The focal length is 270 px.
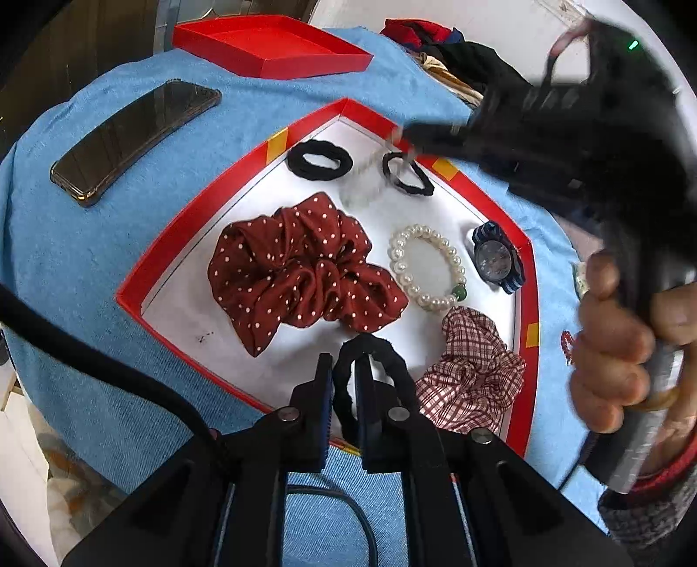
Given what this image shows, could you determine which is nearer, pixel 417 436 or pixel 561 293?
pixel 417 436

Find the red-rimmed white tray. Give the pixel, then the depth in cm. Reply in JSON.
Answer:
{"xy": [174, 244], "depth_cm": 11.2}

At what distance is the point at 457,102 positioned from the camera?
15.89 inches

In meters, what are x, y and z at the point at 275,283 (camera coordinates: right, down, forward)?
(-0.030, -0.003, 0.109)

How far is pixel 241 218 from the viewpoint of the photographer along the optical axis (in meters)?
0.147

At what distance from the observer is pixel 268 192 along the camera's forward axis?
16.3 cm

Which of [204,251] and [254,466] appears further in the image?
[204,251]

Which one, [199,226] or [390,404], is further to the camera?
[199,226]

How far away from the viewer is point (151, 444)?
3.55 inches

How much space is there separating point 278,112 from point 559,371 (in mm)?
436

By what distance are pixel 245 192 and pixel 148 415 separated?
141 mm

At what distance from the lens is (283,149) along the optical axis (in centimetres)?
17.2

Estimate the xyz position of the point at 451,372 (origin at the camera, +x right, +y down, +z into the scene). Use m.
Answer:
(0.060, 0.046, 0.141)

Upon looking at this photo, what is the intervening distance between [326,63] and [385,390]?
1.253 ft

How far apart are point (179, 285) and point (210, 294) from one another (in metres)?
0.018

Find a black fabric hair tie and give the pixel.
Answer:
(370,375)

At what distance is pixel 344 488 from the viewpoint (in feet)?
0.389

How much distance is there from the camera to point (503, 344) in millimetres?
165

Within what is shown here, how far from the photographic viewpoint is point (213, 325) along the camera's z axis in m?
0.119
